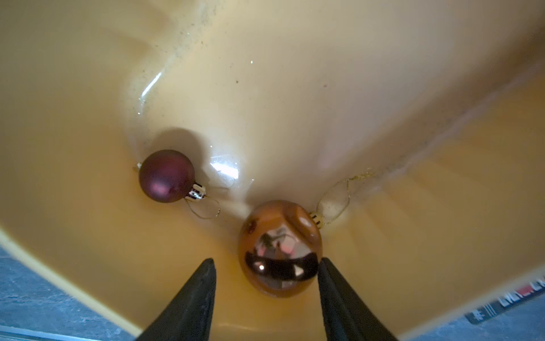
Someone directly in front of the camera, looking back at it, wants to face the tiny dark red bauble @ [167, 171]. Should they turn right or left?
Answer: Right.
Scanning the photo from the right edge inward, does the amber-copper bauble @ [281, 238] show up earlier than the tiny dark red bauble @ [167, 171]?
Answer: Yes.
